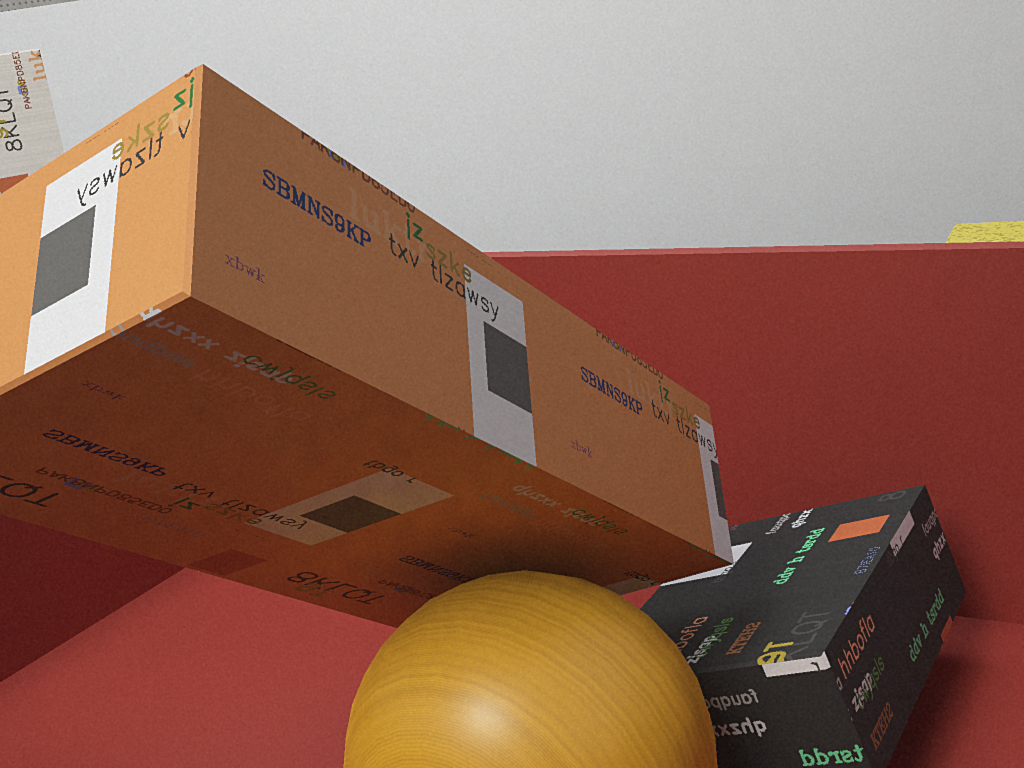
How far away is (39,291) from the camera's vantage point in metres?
0.200

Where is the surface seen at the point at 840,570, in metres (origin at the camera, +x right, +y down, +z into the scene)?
(0.084, 0.048, 0.323)

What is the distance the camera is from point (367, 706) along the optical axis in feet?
0.868

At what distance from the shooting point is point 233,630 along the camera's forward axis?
451mm

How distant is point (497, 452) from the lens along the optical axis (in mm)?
232

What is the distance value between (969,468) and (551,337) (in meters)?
0.175

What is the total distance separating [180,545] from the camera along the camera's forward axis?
263mm

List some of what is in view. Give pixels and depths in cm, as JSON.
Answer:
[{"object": "box", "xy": [319, 379], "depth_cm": 20.1}]

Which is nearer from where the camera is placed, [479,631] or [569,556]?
[479,631]

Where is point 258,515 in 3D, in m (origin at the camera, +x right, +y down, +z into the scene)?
(-0.051, 0.026, 0.251)

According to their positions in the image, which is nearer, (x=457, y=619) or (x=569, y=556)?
(x=457, y=619)

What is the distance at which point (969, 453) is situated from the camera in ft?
1.226

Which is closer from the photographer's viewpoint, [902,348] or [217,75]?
[217,75]

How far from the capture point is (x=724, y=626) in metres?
0.319

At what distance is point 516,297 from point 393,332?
1.80 inches

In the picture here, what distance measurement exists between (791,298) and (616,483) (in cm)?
14.6

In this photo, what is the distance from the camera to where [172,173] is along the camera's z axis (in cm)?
18.8

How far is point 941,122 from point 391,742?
0.804 m
